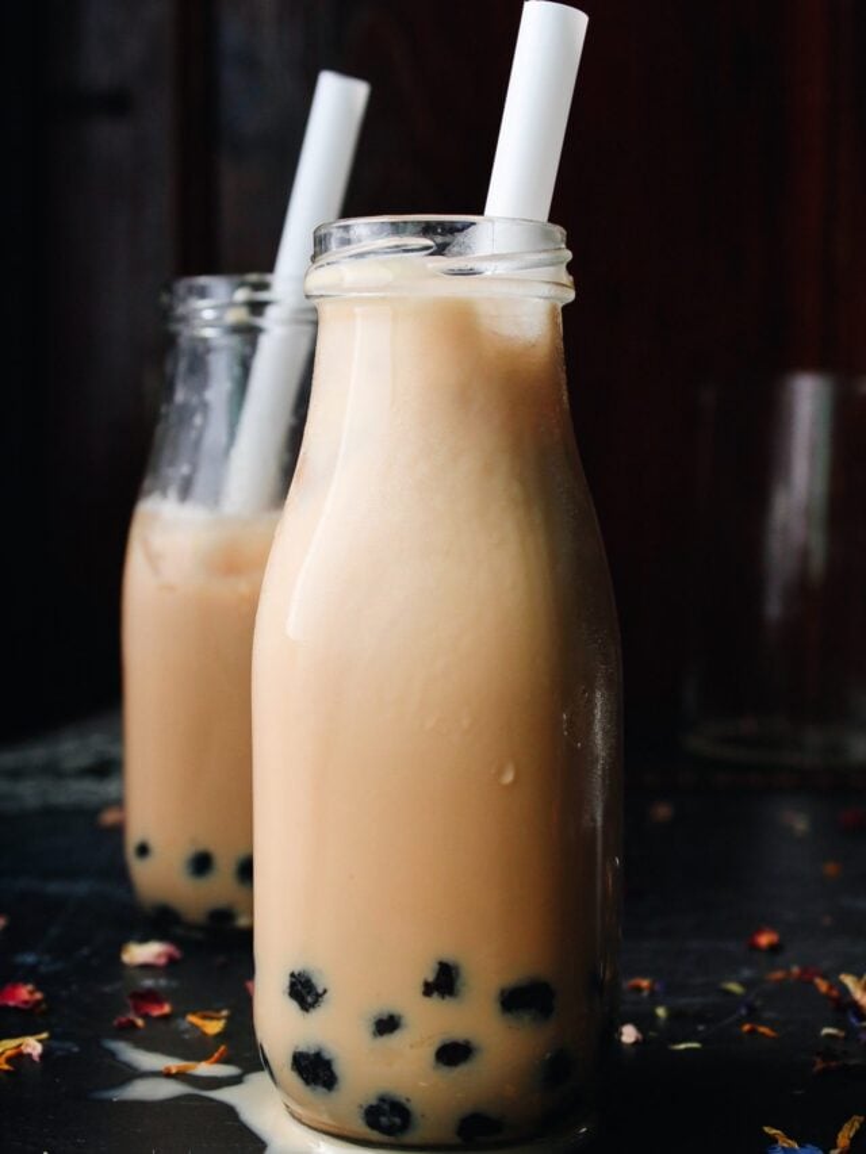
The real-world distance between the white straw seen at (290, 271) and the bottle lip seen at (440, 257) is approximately 14.0 cm.
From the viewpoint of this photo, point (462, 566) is 45.0 cm away.
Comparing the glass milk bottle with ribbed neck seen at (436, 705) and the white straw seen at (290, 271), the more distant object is the white straw.
